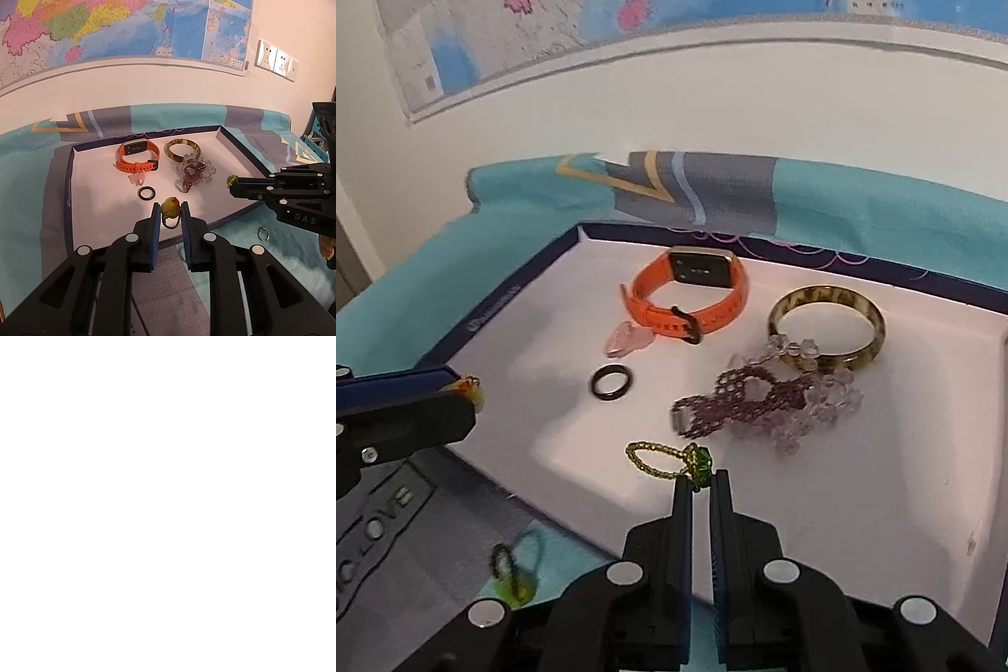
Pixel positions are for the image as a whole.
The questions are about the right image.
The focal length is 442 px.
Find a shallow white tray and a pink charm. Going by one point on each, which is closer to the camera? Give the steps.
Shallow white tray: at (924, 493), depth ~ 15.4 cm
Pink charm: at (627, 338), depth ~ 23.6 cm
Comparison: 15.4 < 23.6
Closer: shallow white tray
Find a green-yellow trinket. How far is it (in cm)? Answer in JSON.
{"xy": [514, 572], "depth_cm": 15.6}
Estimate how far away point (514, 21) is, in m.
0.308
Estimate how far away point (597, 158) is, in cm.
37.6
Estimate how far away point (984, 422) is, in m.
0.169
